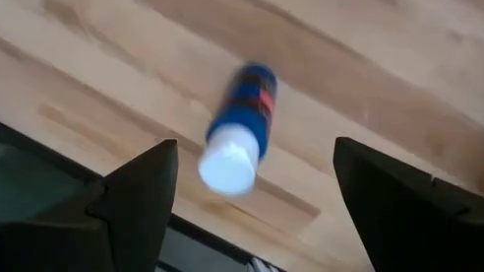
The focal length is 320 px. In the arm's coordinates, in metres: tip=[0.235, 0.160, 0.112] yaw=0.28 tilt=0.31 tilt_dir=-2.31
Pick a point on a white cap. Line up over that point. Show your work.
White cap: pixel (228, 162)
Spot straight below the gripper: (295, 34)
Gap right in the picture ≈ -0.019 m
Gap up in the picture ≈ -0.030 m
Picture right, in the arm's axes = (cos(yaw), sin(yaw)) = (cos(0.28), sin(0.28)) = (0.961, 0.276)
Picture up, in the arm's axes = (-sin(yaw), cos(yaw)) = (-0.276, 0.961)
Move = gap right * picture right + gap up * picture up = -0.019 * (0.961, 0.276) + (-0.030) * (-0.276, 0.961) = (-0.010, -0.034) m
Goal = tip + move = (0.235, 0.160) + (-0.010, -0.034) = (0.225, 0.126) m
Distance to move = sqrt((-0.010)^2 + (-0.034)^2) = 0.035 m
Lined up to begin with (within 0.02 m)? 0.035 >= 0.02, so no
